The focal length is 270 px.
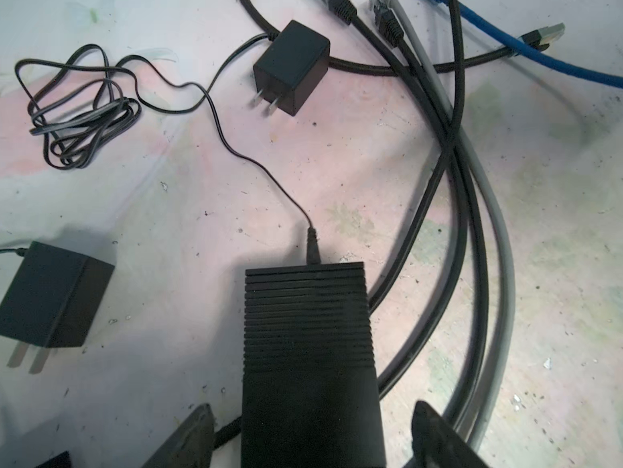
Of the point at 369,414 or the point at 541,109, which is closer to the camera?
the point at 369,414

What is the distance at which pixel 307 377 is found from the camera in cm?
12.8

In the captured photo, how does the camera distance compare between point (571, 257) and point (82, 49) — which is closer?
point (571, 257)

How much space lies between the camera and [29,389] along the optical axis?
150 millimetres

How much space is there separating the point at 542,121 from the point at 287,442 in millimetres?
280

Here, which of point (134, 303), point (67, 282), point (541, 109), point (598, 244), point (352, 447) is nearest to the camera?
point (352, 447)

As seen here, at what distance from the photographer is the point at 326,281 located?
0.144m

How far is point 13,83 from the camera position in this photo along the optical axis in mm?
218

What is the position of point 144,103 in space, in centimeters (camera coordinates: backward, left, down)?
(-21.5, 12.8, -9.2)

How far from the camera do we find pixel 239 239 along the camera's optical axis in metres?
0.183

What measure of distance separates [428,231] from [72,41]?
31.5 centimetres

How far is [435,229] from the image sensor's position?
0.624ft

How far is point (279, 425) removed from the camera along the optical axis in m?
0.120

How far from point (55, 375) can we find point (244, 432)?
0.415ft

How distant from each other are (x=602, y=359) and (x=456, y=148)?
15.8 cm

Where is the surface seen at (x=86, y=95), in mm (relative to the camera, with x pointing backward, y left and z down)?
(-216, 173, -99)

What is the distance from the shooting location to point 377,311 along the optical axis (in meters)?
0.170

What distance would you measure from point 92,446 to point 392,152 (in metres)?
0.258

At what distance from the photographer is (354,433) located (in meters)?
0.121

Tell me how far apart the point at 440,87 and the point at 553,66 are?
88 mm

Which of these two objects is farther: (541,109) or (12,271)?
(541,109)

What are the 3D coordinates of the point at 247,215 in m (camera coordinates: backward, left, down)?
(-0.188, 0.045, -0.010)

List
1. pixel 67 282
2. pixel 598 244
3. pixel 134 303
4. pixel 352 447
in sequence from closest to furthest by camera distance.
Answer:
pixel 352 447 < pixel 67 282 < pixel 134 303 < pixel 598 244
